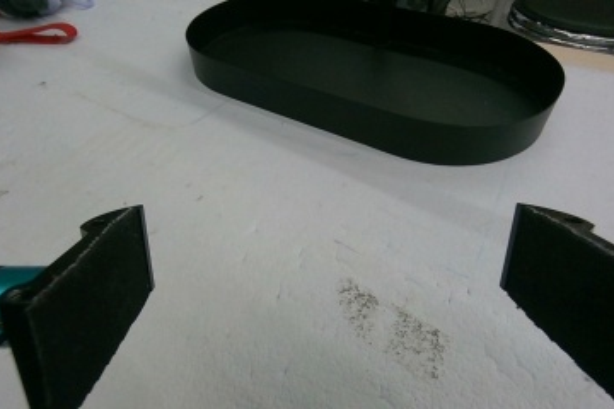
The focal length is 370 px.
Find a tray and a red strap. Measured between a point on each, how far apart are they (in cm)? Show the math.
Tray: pixel (434, 87), depth ≈ 29.1 cm
Red strap: pixel (31, 36), depth ≈ 39.4 cm
Gap across the image ≈ 39.9 cm
Depth gap = 39.4 - 29.1 = 10.3 cm
Total distance = sqrt(gap across the image^2 + depth gap^2) = sqrt(39.9^2 + 10.3^2) = 41.2 cm
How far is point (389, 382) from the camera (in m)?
0.144
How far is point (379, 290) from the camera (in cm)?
17.2
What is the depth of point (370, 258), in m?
0.184
